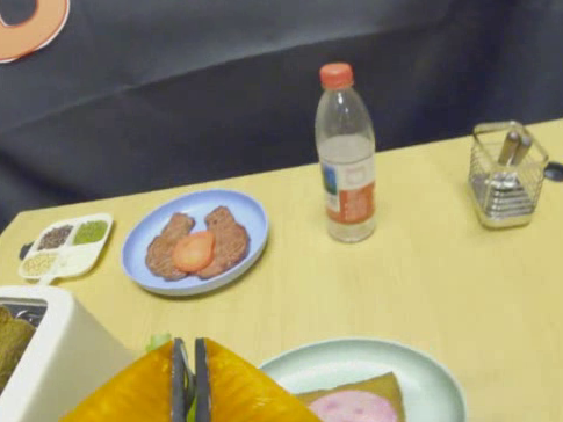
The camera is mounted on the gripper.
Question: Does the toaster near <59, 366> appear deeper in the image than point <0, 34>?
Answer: No.

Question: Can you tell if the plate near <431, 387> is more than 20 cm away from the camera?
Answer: Yes.

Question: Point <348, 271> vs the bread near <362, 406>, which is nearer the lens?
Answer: The bread near <362, 406>.

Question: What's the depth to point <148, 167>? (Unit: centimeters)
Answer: Approximately 76.0 cm.

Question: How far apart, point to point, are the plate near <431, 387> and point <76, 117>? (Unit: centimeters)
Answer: Approximately 79.8 cm.

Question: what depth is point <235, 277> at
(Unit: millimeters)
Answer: Approximately 438 mm.

